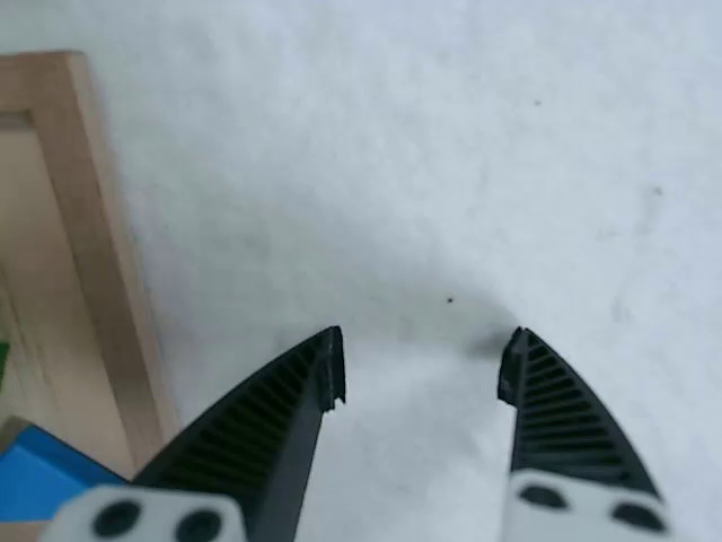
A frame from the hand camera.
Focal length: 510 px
Question: Depth reading at pixel [240, 88]?
[1] 6 centimetres [2] 11 centimetres
Answer: 2

Question: Estimate the camera's range to pixel [217, 142].
[1] 11 centimetres [2] 19 centimetres
Answer: 1

Question: Say the depth of pixel [413, 120].
[1] 43 centimetres [2] 27 centimetres [3] 11 centimetres [4] 17 centimetres
Answer: 3

Question: For this image, is the camera closer to pixel [105, 306] or not, when compared with pixel [172, 468]?
[1] No [2] Yes
Answer: 1

Question: What's the distance from my viewpoint to pixel [702, 388]?
[1] 6 centimetres [2] 13 centimetres
Answer: 2

